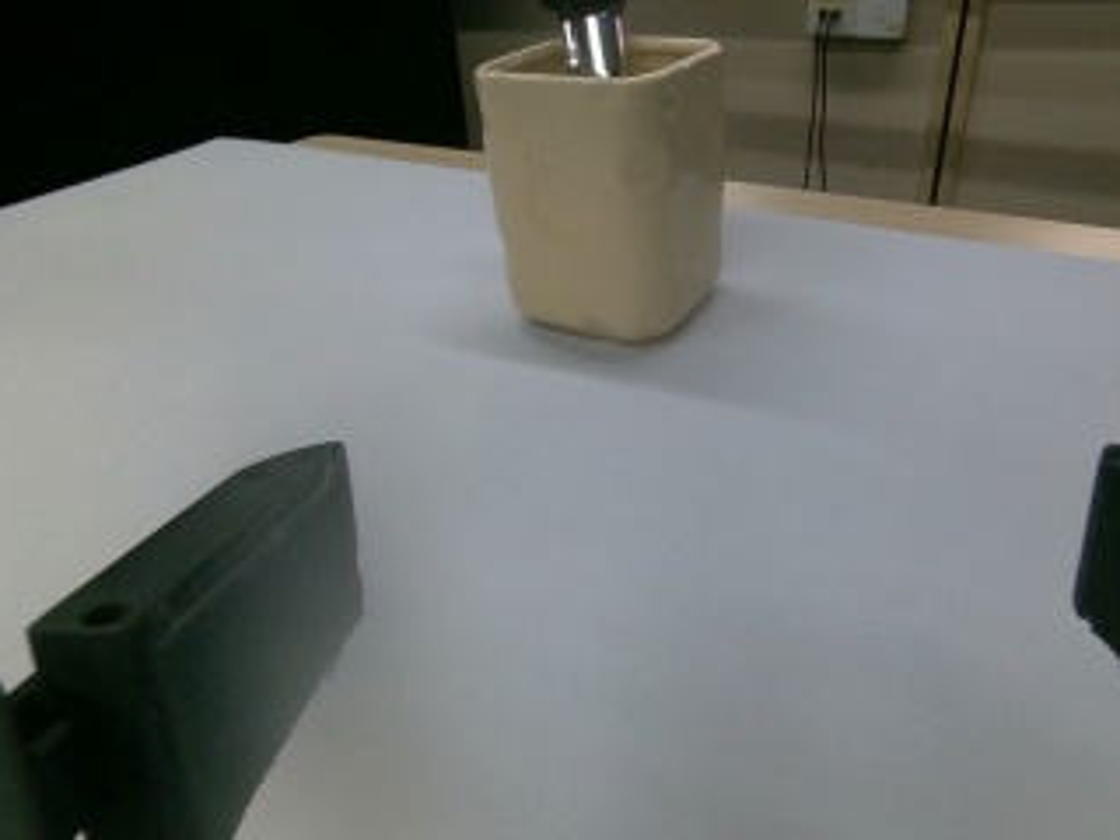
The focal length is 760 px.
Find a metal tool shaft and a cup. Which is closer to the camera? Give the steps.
Metal tool shaft: at (593, 36), depth ≈ 31.7 cm
Cup: at (607, 187), depth ≈ 28.3 cm
Compare the depths: 28.3 < 31.7
Closer to the camera: cup
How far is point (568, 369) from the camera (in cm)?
31.8
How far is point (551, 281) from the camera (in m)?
0.321
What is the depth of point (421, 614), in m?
0.214
